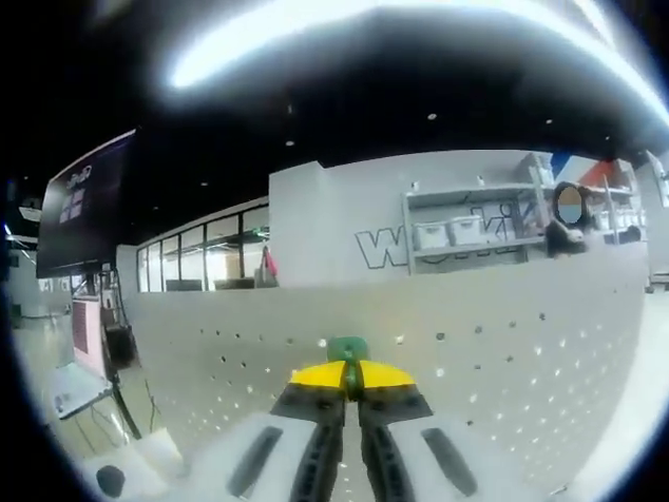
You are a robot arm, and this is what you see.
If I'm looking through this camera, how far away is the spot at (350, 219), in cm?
276 cm or so.

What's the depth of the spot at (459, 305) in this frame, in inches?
About 5 in from the camera.

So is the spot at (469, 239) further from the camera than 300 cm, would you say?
Nope.

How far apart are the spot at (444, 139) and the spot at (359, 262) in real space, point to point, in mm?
I get 1915 mm.

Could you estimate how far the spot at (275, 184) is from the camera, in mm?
I'd say 2972 mm.

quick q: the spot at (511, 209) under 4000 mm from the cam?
Yep.

